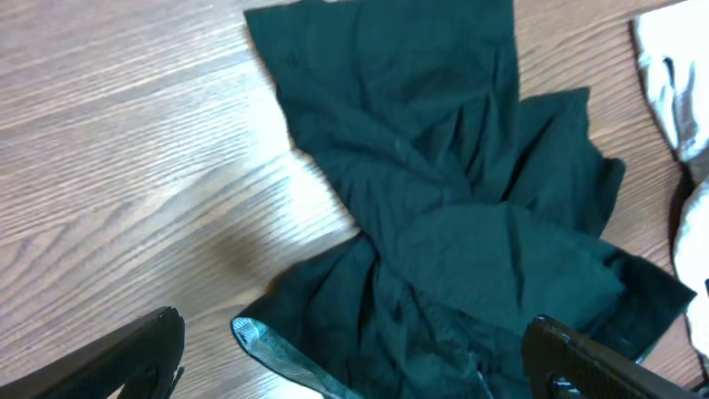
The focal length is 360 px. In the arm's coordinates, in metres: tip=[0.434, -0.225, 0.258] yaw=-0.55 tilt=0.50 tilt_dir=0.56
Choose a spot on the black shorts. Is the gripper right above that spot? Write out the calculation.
Black shorts: at (443, 222)
Where the gripper would land: (290, 232)
Gap right in the image: about 0.142 m
Gap up in the image: about 0.012 m
Image right, in the arm's axes = (cos(yaw), sin(yaw)) = (cos(-0.55), sin(-0.55)) = (0.853, -0.523)
Image up, in the arm's axes = (-sin(yaw), cos(yaw)) = (0.523, 0.853)
Move = gap right * image right + gap up * image up = 0.142 * (0.853, -0.523) + 0.012 * (0.523, 0.853) = (0.127, -0.064) m
Target = tip + move = (0.434, -0.225) + (0.127, -0.064) = (0.561, -0.289) m
Distance to move = sqrt(0.127^2 + (-0.064)^2) = 0.142 m
Lined up (within 0.02 m)? 0.142 >= 0.02, so no
